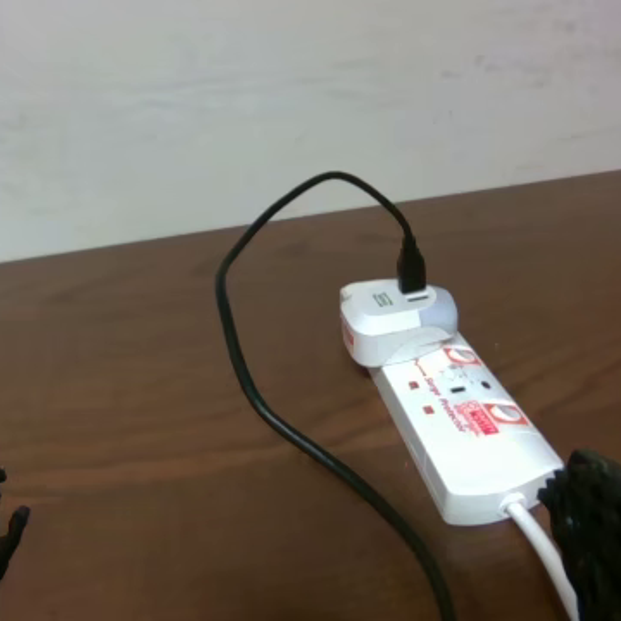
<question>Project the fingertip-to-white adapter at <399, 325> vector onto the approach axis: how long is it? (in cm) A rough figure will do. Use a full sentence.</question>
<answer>For the fingertips to be even with the white adapter at <399, 325>, the arm must advance 23 centimetres.</answer>
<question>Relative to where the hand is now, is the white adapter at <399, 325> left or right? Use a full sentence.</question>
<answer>With respect to the fingers, the white adapter at <399, 325> is located on the right.</answer>
